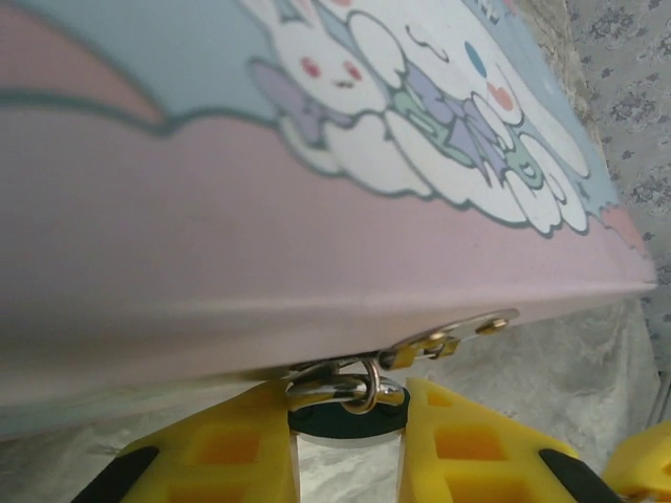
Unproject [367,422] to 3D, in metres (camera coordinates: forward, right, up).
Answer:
(0.078, 0.007, -0.033)

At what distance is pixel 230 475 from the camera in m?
0.058

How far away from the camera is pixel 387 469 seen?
0.172 meters

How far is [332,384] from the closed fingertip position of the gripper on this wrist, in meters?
0.023

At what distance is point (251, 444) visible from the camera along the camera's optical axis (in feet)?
0.226

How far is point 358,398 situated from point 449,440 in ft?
0.056

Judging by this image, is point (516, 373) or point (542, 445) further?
point (516, 373)

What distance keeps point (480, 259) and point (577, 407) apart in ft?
1.088

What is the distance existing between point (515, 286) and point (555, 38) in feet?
1.645

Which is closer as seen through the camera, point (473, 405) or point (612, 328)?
point (473, 405)

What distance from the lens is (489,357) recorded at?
24.3cm

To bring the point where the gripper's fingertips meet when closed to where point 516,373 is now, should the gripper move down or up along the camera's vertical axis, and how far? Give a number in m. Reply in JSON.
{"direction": "down", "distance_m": 0.044}

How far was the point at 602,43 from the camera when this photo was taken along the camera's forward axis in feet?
1.790

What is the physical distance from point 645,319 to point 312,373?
2.093 feet

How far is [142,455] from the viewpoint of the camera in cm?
6.2

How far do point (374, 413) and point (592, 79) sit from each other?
0.648 m

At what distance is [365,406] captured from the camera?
75 mm

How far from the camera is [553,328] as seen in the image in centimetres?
31.6

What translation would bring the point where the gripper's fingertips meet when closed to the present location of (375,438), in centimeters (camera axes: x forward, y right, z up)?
(-1.5, 0.6, -0.1)

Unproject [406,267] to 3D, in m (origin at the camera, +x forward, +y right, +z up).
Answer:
(0.053, 0.009, -0.002)

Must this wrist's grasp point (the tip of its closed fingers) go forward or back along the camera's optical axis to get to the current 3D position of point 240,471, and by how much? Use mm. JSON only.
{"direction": "back", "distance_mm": 35}

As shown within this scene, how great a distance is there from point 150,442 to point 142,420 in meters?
0.053

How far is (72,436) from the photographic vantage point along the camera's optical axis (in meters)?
0.099

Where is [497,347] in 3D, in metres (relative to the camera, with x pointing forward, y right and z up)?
(0.252, 0.101, -0.059)

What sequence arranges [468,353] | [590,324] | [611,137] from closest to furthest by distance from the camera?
[468,353] < [590,324] < [611,137]

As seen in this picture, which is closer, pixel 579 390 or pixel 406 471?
pixel 406 471

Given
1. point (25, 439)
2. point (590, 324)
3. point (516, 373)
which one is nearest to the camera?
point (25, 439)
